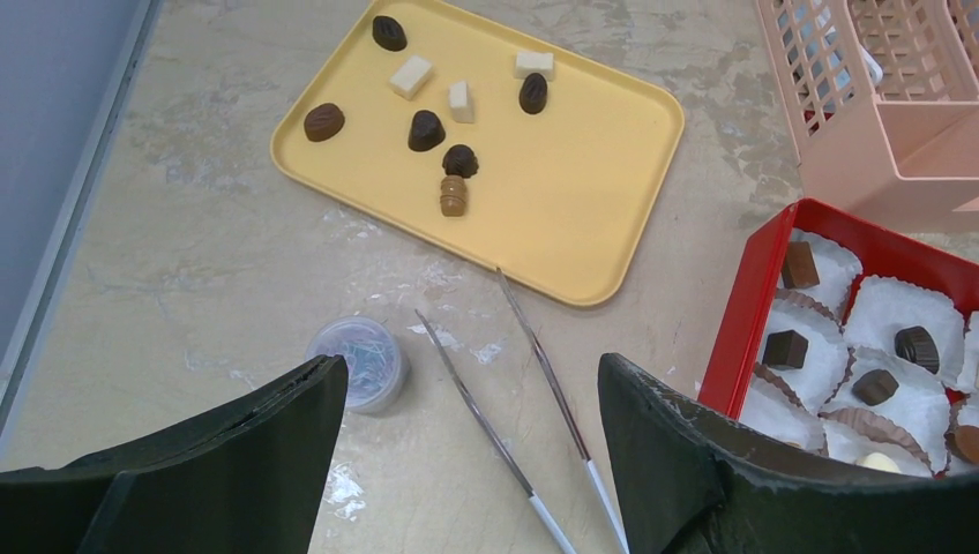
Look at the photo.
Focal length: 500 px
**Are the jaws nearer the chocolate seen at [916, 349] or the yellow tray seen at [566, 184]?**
The yellow tray, it's closer.

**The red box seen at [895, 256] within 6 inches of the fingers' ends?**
no

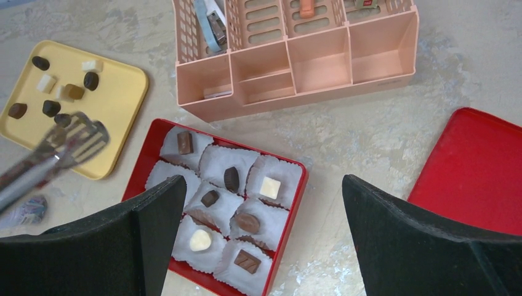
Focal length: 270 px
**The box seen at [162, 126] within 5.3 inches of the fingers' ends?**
no

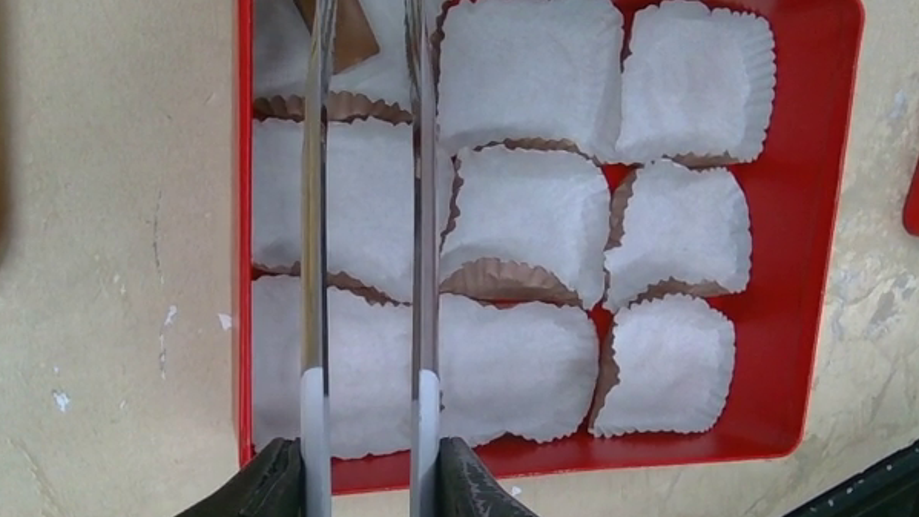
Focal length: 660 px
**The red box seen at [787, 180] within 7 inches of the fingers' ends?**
no

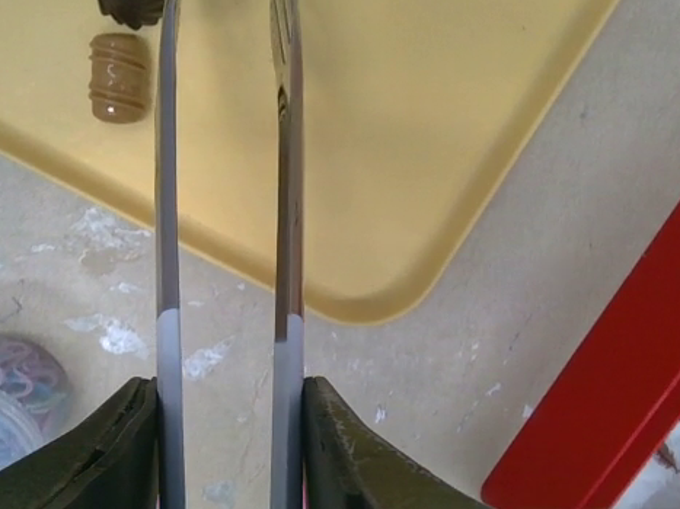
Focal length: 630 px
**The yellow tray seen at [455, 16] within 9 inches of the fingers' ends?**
yes

